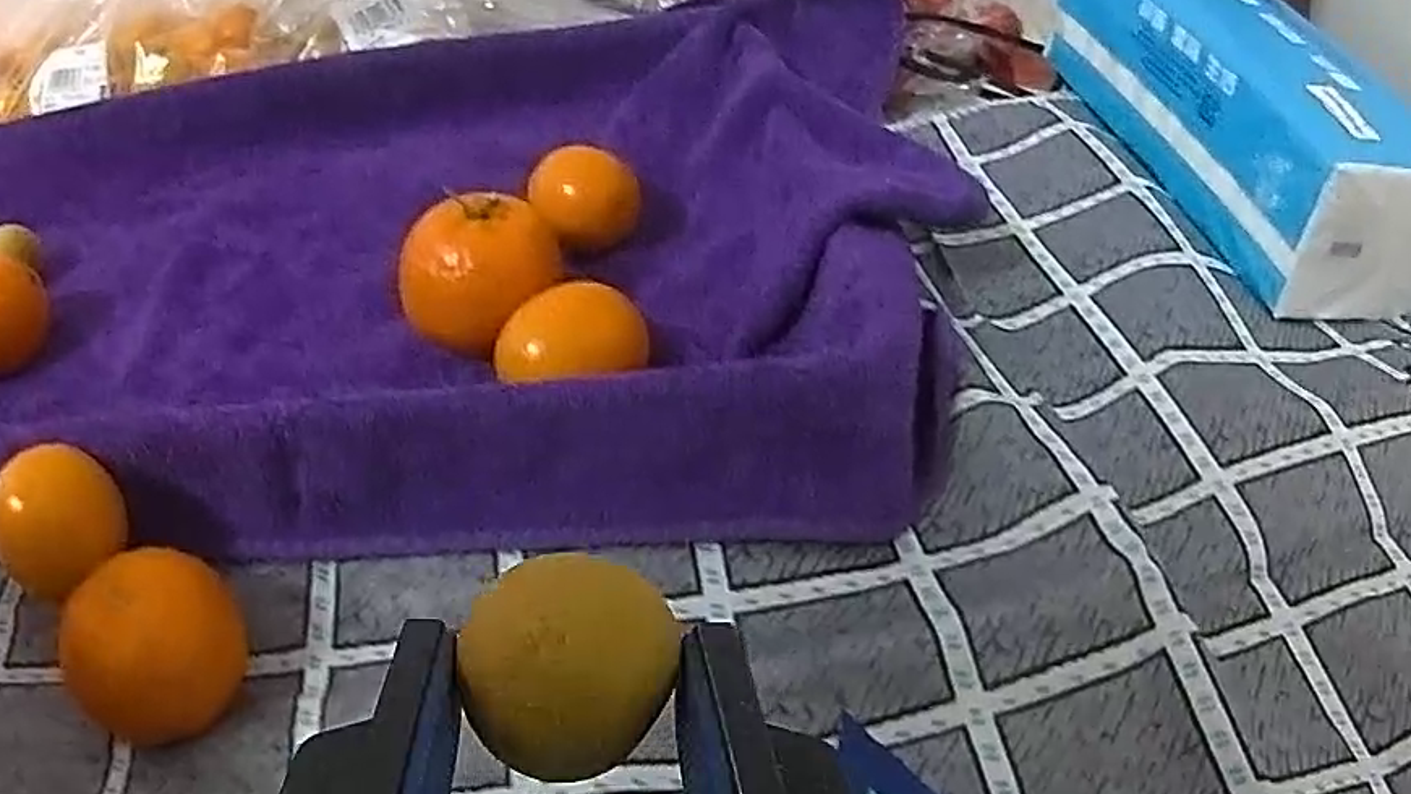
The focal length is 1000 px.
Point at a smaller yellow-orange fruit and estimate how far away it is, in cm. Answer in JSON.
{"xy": [571, 674], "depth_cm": 10.6}
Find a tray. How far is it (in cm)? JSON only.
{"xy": [260, 253], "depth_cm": 31.4}
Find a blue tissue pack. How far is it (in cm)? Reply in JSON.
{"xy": [1256, 123], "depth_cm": 22.4}
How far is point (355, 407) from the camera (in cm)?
20.1
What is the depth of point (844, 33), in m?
0.349
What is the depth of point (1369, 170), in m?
0.195
